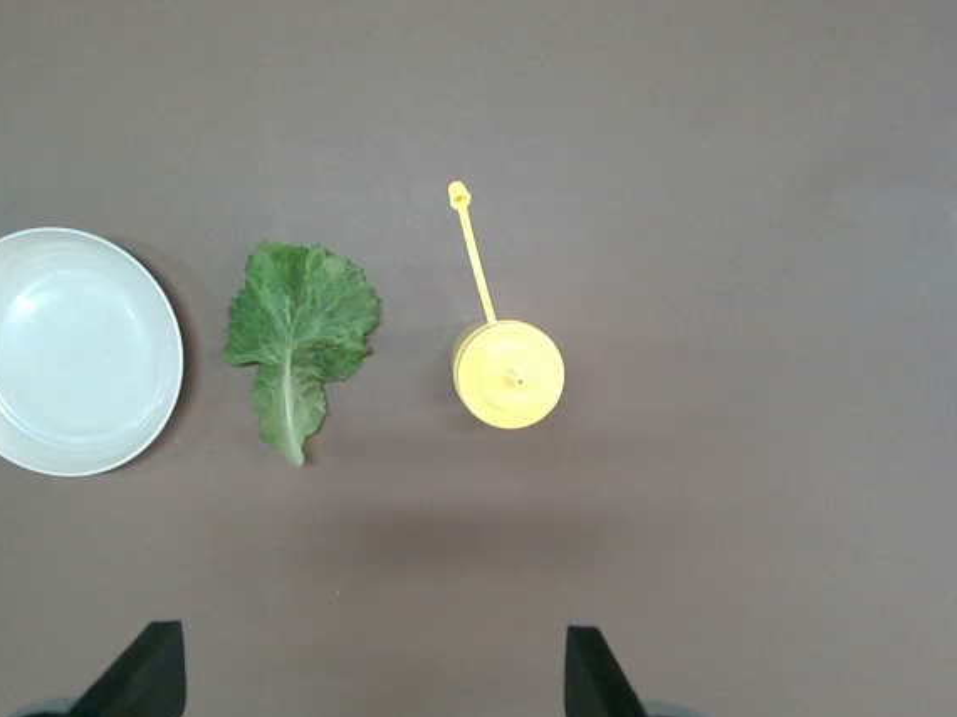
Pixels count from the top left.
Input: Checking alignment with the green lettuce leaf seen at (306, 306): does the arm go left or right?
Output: The answer is left.
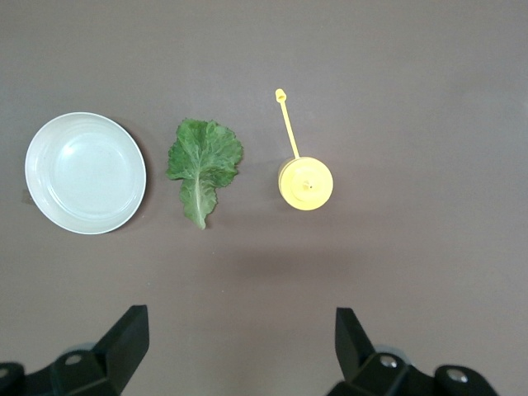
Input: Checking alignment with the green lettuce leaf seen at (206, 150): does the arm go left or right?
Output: The answer is left.
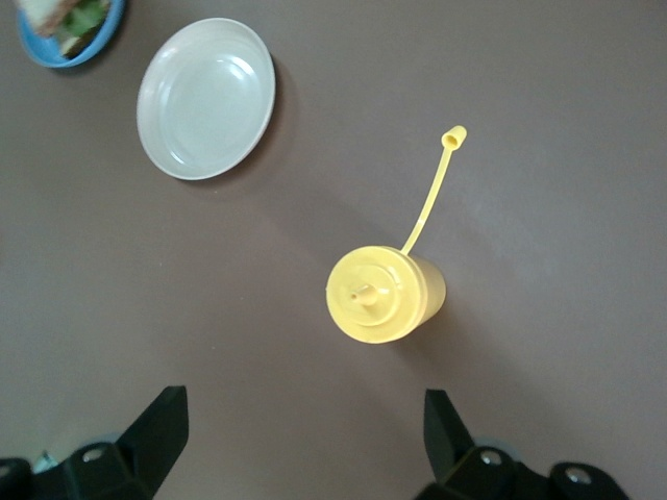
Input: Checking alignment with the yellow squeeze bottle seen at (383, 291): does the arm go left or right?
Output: The answer is right.
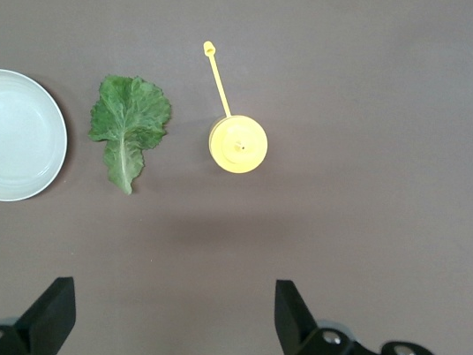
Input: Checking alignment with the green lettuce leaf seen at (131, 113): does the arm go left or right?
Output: The answer is left.
